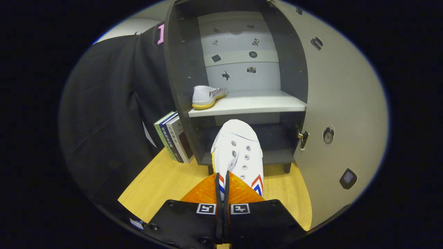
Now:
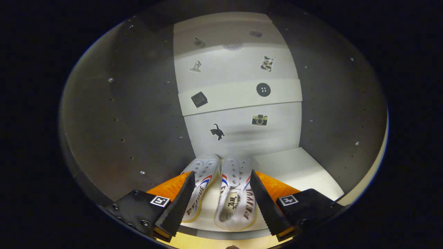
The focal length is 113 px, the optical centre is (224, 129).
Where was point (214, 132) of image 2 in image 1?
[224, 76]
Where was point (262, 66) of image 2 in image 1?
[253, 43]
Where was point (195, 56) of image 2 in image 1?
[214, 37]
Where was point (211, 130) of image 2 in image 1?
[222, 74]
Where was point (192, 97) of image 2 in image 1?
[212, 57]
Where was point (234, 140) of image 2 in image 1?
[236, 80]
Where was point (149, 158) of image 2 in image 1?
[192, 76]
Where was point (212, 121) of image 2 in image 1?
[223, 69]
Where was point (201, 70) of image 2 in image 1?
[217, 44]
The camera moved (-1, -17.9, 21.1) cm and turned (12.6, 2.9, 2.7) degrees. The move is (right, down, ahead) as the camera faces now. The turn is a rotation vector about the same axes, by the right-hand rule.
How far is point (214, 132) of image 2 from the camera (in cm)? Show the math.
In image 1: (224, 76)
Lens distortion: too large to triangulate
Depth by eye ≈ 31.2 cm
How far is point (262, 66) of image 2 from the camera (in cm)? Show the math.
In image 1: (253, 43)
Lens distortion: too large to triangulate
Depth by eye ≈ 24.6 cm
